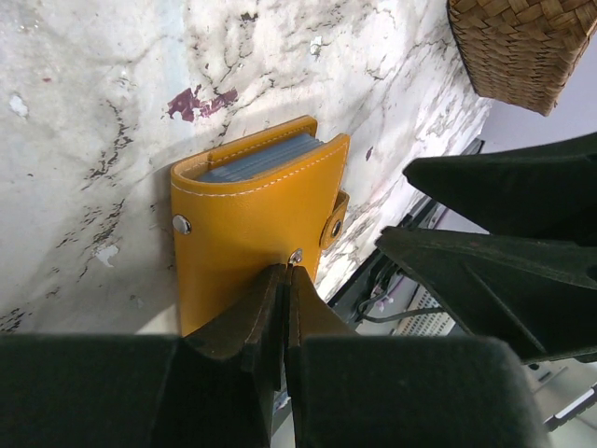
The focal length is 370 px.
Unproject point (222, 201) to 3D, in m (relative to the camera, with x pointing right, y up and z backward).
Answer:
(-0.022, 0.008, -0.104)

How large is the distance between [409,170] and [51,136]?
16.4 centimetres

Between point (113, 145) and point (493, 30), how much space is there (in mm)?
238

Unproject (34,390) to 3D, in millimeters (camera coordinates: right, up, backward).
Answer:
(-22, -14, -30)

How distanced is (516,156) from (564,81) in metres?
0.148

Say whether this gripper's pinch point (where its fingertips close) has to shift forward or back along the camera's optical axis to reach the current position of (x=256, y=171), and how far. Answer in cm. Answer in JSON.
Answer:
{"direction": "back", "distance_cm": 2.7}

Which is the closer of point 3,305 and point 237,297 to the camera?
point 3,305

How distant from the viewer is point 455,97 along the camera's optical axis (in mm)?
358

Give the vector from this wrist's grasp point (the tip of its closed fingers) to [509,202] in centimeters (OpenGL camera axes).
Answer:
(11.4, 3.2, -3.8)

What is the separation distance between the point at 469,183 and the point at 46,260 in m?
0.182

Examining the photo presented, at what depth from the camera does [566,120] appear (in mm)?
561

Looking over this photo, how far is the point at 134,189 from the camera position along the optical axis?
99 millimetres

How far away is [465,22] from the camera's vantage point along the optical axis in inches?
9.15

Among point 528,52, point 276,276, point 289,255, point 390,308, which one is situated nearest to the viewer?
point 276,276

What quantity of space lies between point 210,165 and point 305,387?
95mm

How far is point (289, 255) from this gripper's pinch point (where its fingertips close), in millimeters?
8

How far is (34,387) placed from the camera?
0.031 metres

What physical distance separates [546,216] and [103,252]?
19.9 cm

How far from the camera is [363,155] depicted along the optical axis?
225mm

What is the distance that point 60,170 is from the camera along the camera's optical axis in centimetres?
8.0

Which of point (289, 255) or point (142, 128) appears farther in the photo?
point (289, 255)

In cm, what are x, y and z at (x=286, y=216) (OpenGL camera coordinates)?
(-0.5, 0.4, -13.1)

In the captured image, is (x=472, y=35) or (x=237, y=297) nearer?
(x=237, y=297)

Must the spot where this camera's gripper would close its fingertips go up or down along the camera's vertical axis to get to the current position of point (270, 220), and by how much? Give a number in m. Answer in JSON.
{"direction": "up", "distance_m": 0.021}

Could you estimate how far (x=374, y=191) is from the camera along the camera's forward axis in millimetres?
279

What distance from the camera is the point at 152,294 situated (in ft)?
0.409

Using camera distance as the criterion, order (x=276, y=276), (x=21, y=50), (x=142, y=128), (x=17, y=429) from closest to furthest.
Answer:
(x=17, y=429), (x=21, y=50), (x=142, y=128), (x=276, y=276)
